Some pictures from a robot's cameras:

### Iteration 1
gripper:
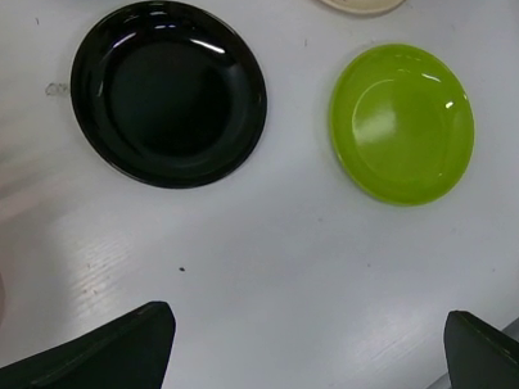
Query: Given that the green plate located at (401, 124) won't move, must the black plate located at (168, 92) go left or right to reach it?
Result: right

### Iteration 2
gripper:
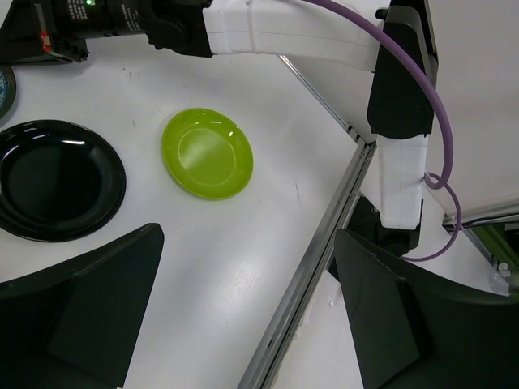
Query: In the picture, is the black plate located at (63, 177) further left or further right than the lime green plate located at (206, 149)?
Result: left
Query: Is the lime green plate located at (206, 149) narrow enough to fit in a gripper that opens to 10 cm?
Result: no
